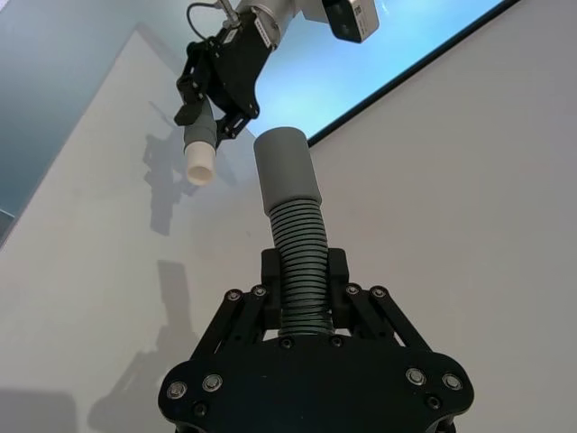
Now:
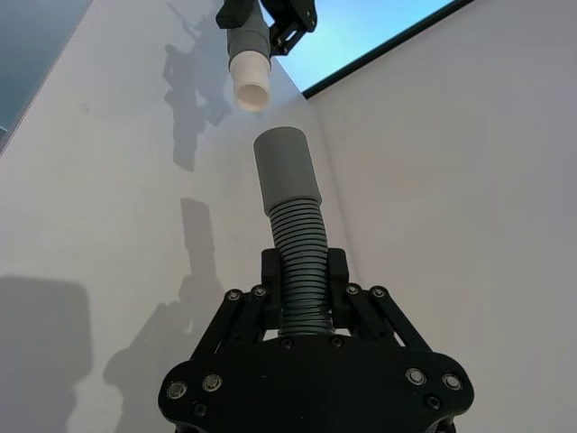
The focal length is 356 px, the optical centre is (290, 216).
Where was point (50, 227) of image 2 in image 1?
[45, 290]
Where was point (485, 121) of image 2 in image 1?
[440, 170]
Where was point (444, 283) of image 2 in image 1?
[422, 323]
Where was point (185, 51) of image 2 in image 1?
[163, 138]
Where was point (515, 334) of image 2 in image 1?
[491, 365]
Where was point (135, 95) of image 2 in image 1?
[118, 178]
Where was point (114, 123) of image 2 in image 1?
[100, 203]
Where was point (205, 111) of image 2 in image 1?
[180, 185]
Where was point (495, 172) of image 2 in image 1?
[454, 214]
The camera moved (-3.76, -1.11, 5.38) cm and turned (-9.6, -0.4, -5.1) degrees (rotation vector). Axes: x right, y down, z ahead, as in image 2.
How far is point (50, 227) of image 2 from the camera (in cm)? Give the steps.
Match in image 1: (45, 290)
Lens distortion: small
Corrected for the turn = (45, 290) rotated by (9.6, 0.4, 5.1) degrees = (49, 208)
Shift in y = 208 - 227 = -19 px
Pixels from centre = 208 - 216 = -8 px
Depth = (focal length · move down - pixels from centre · move ahead) / shift = (356 · (-1.11) - (-8) · 5.38) / (-19) = (-395.16 - (-43.04)) / (-19) = -352.12 / (-19) = 18.5 cm
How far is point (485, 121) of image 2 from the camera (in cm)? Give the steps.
Match in image 1: (440, 170)
Lens distortion: small
Corrected for the turn = (440, 170) rotated by (9.6, 0.4, 5.1) degrees = (454, 122)
Shift in x = 454 - 485 = -31 px
Pixels from centre = 454 - 290 = 164 px
Depth = (focal length · move right - pixels from centre · move ahead) / shift = (356 · (-3.76) - 164 · 5.38) / (-31) = (-1338.56 - 882.32) / (-31) = -2220.88 / (-31) = 71.6 cm
